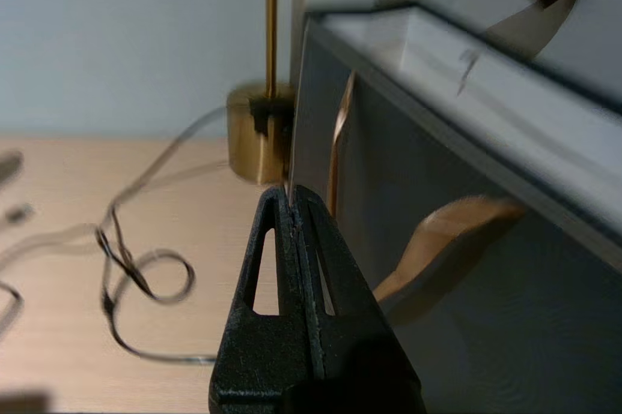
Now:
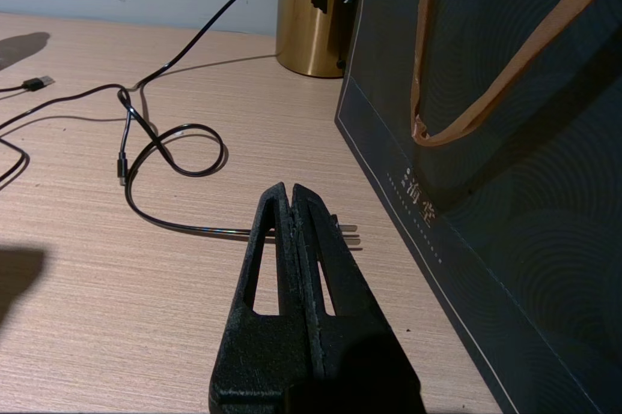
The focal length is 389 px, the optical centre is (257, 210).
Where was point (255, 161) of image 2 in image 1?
[218, 282]
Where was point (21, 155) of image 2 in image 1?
[12, 295]
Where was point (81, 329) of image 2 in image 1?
out of view
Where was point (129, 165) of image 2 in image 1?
[110, 296]
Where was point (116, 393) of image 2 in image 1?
out of view
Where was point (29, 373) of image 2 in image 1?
out of view
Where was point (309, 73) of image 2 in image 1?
[259, 181]
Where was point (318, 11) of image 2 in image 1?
[261, 135]
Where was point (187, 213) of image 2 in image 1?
[165, 342]
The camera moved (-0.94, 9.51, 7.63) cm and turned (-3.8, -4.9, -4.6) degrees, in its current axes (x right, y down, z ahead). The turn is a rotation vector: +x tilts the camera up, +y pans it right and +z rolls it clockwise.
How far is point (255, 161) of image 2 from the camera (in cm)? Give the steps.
Match in image 1: (218, 282)
Lens distortion: small
Corrected for the turn = (218, 282) rotated by (3.8, 4.9, 4.6) degrees = (247, 253)
Shift in y = 253 - 161 = 92 px
Pixels from centre = 253 - 210 = 43 px
Depth = (focal length * move down - pixels from centre * move ahead) / shift = (389 * 9.51 - 43 * 7.63) / 92 = (3699.39 - 328.09) / 92 = 3371.3 / 92 = 36.6 cm
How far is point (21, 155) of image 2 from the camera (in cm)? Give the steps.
Match in image 1: (12, 295)
Lens distortion: small
Corrected for the turn = (12, 295) rotated by (3.8, 4.9, 4.6) degrees = (54, 248)
Shift in y = 248 - 155 = 93 px
Pixels from centre = 248 - 210 = 38 px
Depth = (focal length * move down - pixels from centre * move ahead) / shift = (389 * 9.51 - 38 * 7.63) / 93 = (3699.39 - 289.94) / 93 = 3409.45 / 93 = 36.7 cm
